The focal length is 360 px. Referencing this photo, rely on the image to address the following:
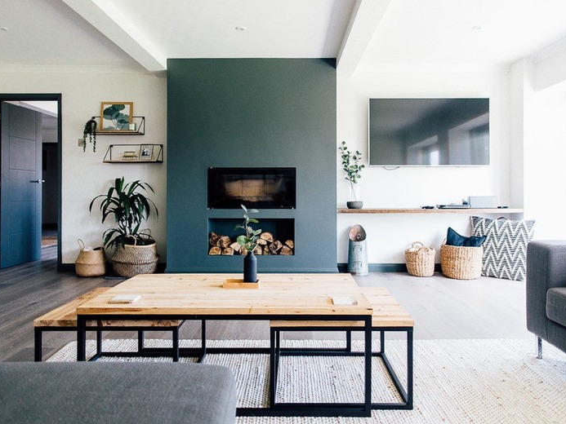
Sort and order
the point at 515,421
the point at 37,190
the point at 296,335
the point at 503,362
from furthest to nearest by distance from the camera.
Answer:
the point at 37,190 → the point at 296,335 → the point at 503,362 → the point at 515,421

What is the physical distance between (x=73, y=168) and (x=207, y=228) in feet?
6.16

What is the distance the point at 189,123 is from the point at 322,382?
3.16 metres

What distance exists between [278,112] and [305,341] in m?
2.63

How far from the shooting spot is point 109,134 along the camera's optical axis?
4268mm

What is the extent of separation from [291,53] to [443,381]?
338 centimetres

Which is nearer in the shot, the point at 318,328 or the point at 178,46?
the point at 318,328

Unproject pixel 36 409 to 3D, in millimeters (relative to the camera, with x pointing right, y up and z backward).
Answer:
(-499, -401, -726)

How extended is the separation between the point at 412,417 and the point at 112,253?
386cm

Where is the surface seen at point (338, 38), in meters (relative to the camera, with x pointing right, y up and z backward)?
(0.54, 1.69, -3.46)

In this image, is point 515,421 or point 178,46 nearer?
point 515,421

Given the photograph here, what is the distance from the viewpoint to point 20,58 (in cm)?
409

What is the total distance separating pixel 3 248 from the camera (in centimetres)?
449

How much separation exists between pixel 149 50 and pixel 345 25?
1940 millimetres

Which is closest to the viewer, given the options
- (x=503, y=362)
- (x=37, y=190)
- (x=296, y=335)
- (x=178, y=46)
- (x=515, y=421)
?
(x=515, y=421)

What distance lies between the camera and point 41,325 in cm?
159

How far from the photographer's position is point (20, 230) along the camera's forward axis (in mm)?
4764

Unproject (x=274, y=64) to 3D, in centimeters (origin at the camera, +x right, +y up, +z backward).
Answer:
(-9, 165, -395)

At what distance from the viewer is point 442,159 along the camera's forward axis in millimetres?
4187

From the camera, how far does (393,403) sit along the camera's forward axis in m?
1.51

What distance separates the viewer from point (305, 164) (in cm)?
398

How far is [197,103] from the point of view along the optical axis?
13.0ft
